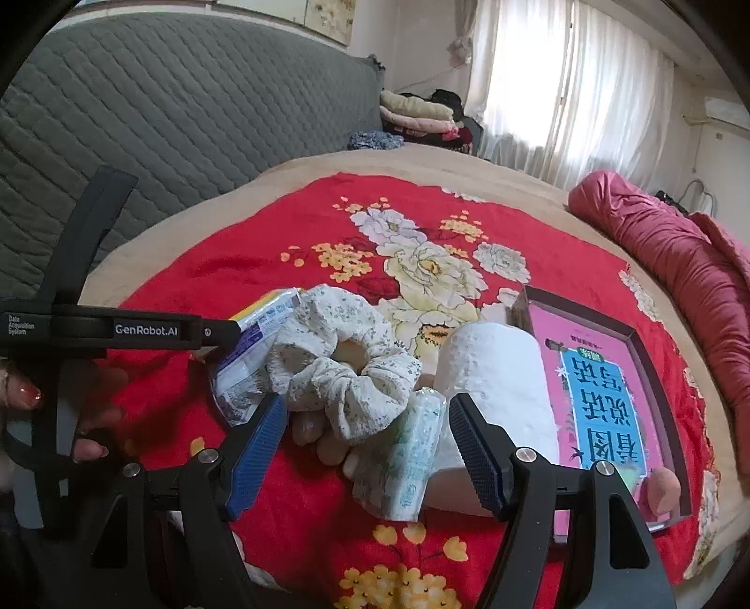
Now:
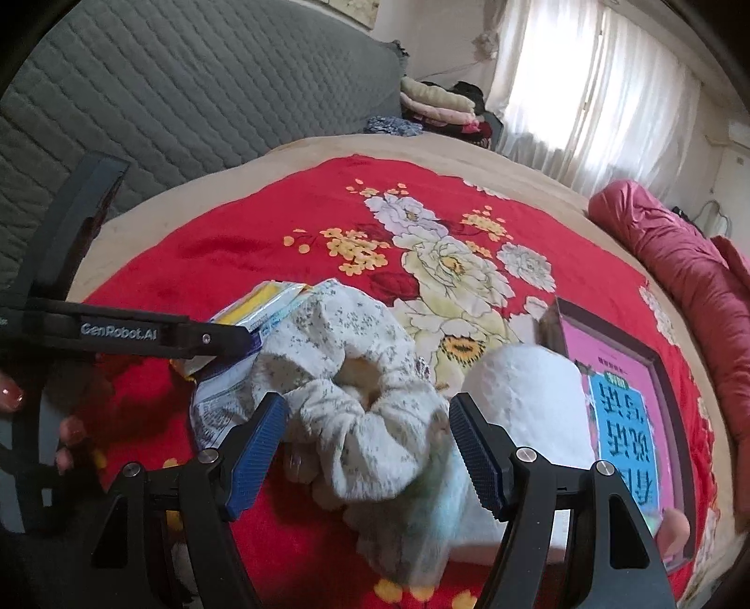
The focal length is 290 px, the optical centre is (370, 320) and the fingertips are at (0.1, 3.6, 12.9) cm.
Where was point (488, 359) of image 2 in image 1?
[453, 336]
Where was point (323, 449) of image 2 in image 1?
[330, 407]
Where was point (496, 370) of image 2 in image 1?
[458, 343]
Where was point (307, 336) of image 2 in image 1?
[308, 328]
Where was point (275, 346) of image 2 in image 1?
[285, 338]
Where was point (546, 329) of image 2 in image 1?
[517, 314]
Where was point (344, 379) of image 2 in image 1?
[339, 357]
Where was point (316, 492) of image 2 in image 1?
[320, 450]
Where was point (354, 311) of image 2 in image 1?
[340, 305]
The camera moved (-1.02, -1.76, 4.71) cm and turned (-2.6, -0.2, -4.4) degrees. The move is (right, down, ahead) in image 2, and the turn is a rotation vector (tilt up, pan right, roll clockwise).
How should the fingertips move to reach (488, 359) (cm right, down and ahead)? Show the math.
Same point in image 1: (453, 336)
Lens distortion: too large to triangulate
Depth ≈ 17.3 cm
Right of the camera ≈ 7.5 cm
Down from the camera ≈ 2.4 cm
From the fingertips = (right, down, depth) - fingertips = (7.5, 2.4, 17.3) - (0.1, 3.6, 12.9) = (7.4, -1.2, 4.4) cm
Between the fingers? no
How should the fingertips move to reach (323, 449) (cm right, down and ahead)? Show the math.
Same point in image 1: (330, 407)
Lens distortion: too large to triangulate
Depth ≈ 11.0 cm
Right of the camera ≈ -1.9 cm
Down from the camera ≈ 5.3 cm
From the fingertips = (right, down, depth) - fingertips = (-1.9, 5.3, 11.0) - (0.1, 3.6, 12.9) = (-2.0, 1.7, -1.9) cm
Between the fingers? maybe
